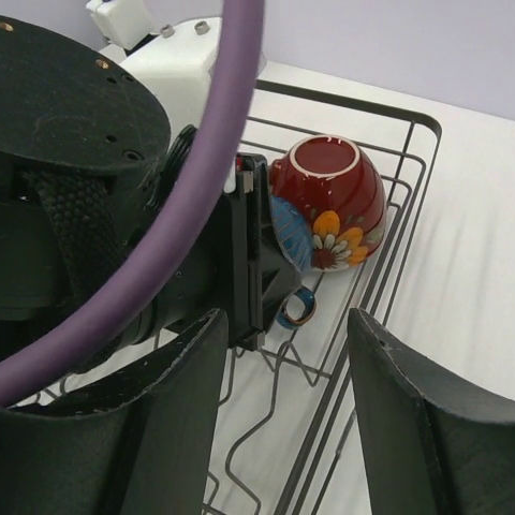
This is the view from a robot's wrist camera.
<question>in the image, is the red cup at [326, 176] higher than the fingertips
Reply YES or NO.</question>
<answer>YES</answer>
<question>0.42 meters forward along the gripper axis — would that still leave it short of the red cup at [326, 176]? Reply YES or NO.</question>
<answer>NO</answer>
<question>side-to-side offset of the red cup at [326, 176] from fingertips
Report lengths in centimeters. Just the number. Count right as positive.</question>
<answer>2.7</answer>
